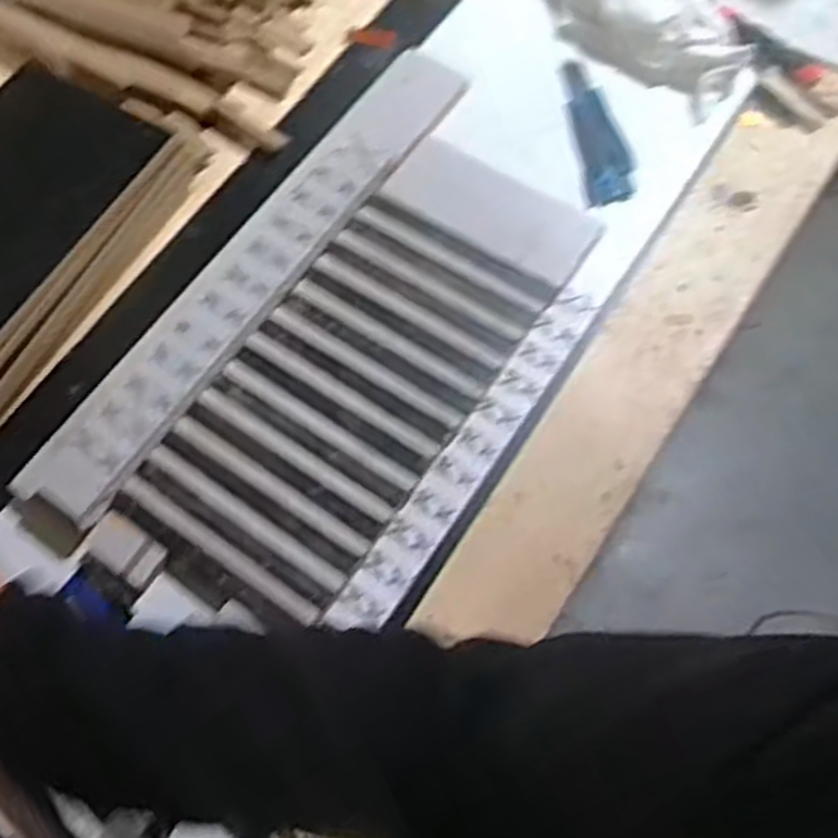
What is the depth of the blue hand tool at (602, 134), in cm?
82.6
